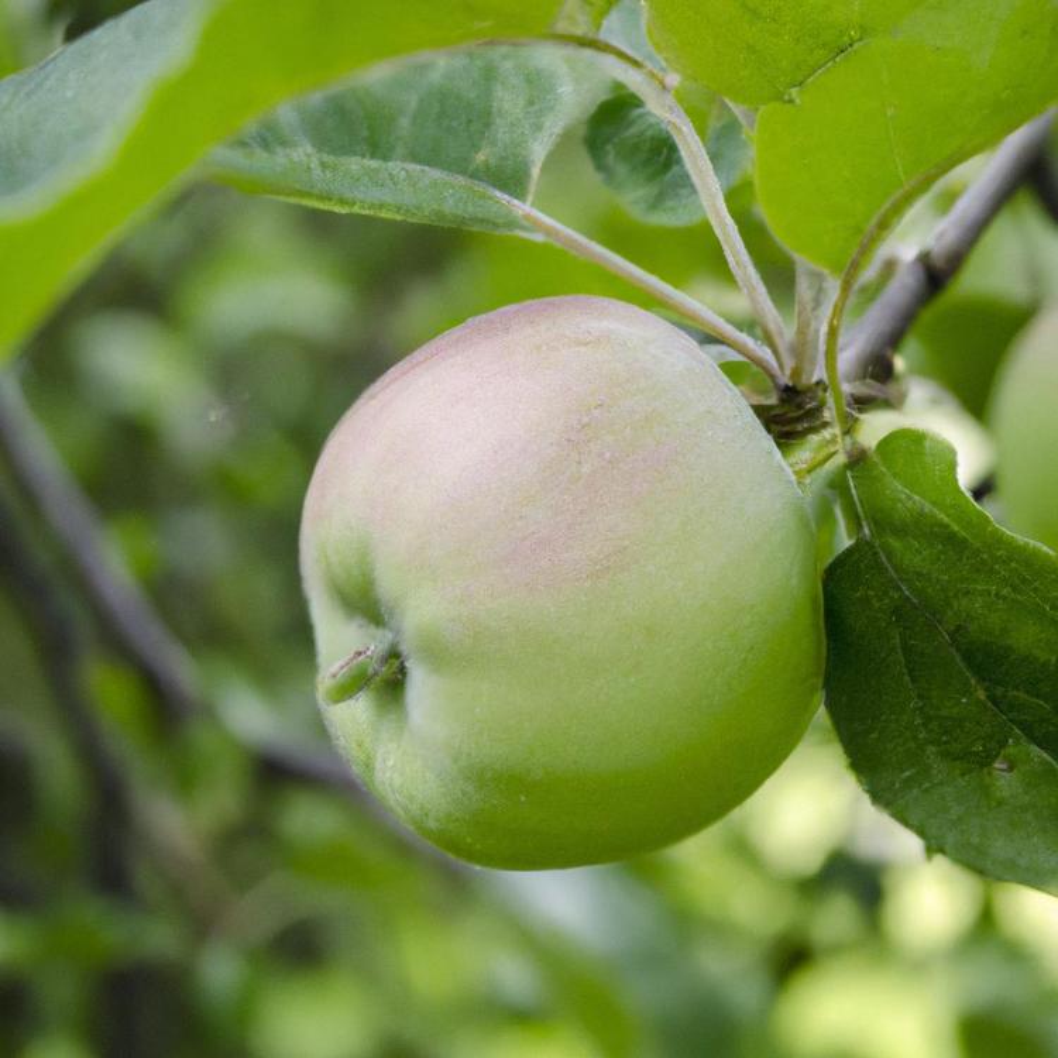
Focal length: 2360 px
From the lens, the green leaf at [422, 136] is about 279 mm away.
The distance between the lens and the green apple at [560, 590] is 237 mm.
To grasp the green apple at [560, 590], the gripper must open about 58 mm.
